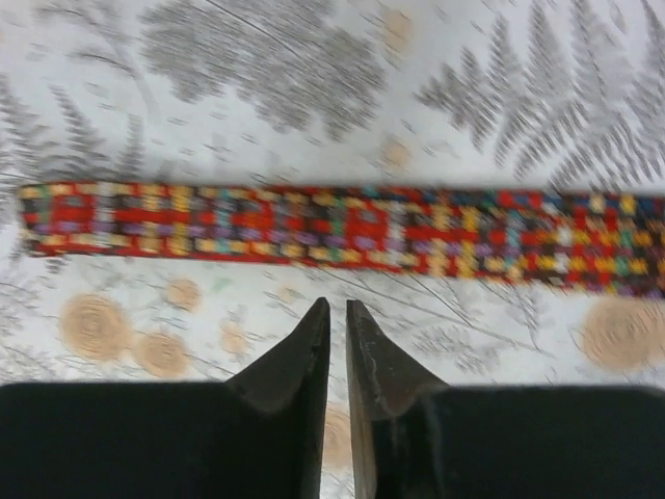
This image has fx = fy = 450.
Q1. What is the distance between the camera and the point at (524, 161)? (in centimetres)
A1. 22.0 cm from the camera.

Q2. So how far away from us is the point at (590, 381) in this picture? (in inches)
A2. Close to 9.4 in.

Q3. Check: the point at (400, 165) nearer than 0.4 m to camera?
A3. yes

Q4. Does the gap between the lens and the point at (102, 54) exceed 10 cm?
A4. yes

